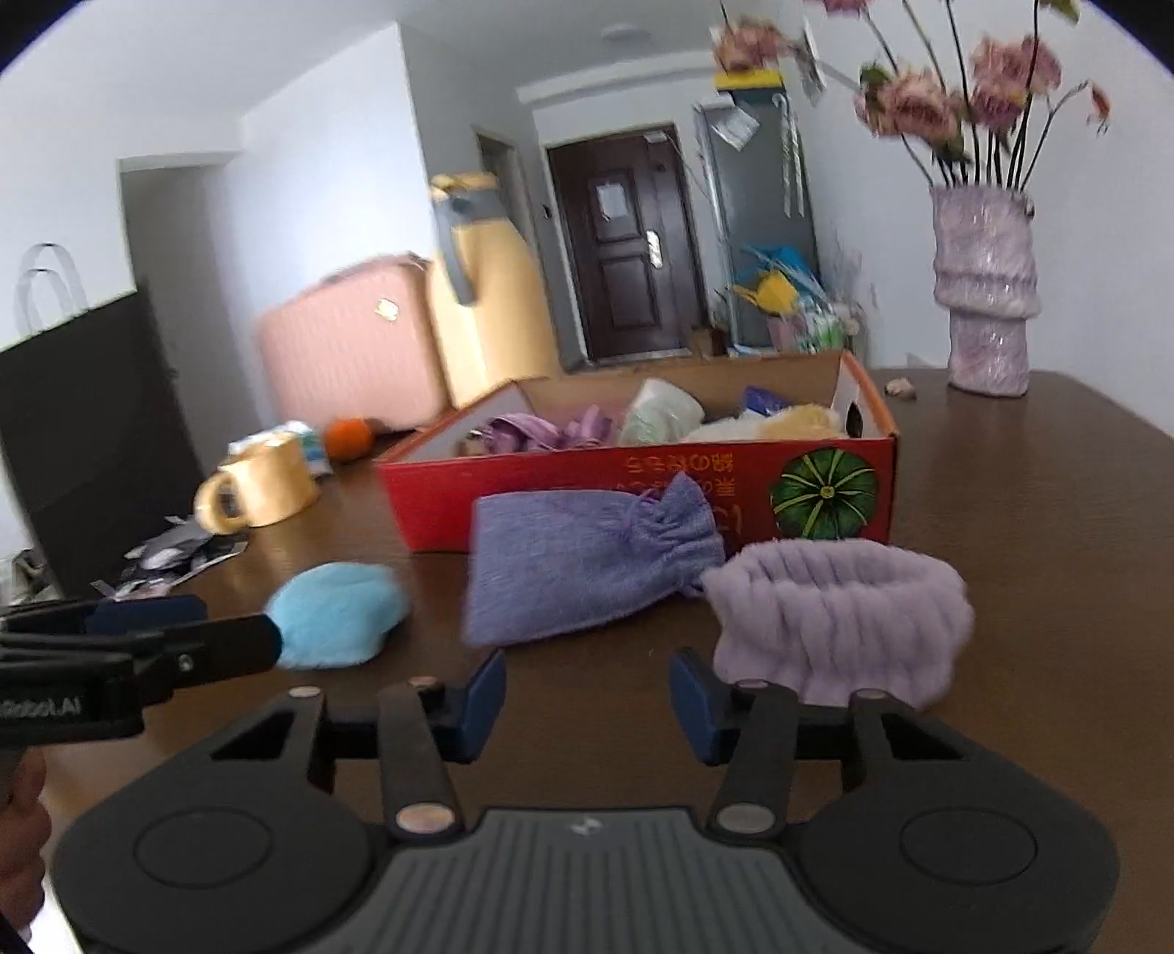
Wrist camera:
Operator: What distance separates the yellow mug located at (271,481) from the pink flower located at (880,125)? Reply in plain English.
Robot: 0.806 m or so.
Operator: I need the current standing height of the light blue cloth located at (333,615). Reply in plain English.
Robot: It stands 0.038 m high.
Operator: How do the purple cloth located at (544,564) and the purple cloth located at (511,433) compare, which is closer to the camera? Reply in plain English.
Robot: The purple cloth located at (544,564) is closer to the camera.
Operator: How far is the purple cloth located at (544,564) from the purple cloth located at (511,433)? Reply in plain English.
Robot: Around 0.195 m, point to point.
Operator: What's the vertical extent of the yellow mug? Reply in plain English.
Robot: Its top is 0.073 m up.
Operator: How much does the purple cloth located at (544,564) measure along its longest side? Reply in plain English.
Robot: Roughly 0.131 m.
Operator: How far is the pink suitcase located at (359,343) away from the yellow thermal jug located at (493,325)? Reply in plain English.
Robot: It's about 0.218 m.
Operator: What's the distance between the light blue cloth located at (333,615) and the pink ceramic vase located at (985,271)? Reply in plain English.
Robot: Roughly 0.662 m in a straight line.
